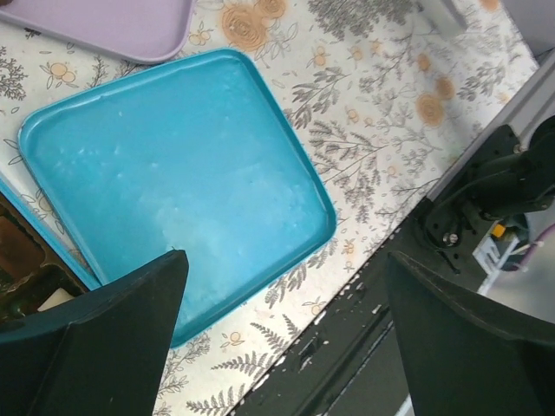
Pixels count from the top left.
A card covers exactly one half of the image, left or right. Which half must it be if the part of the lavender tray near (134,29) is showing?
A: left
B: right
B: right
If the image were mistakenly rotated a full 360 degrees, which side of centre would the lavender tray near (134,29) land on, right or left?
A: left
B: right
A: left
